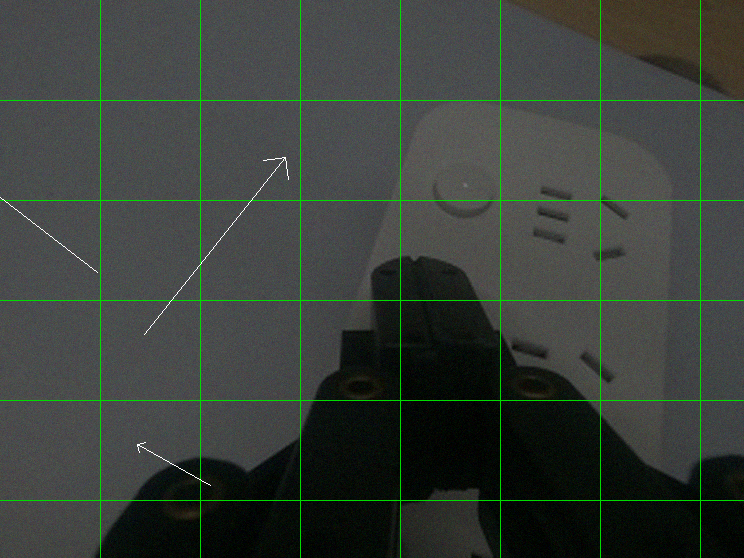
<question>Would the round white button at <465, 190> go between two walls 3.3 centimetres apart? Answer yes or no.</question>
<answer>Yes.</answer>
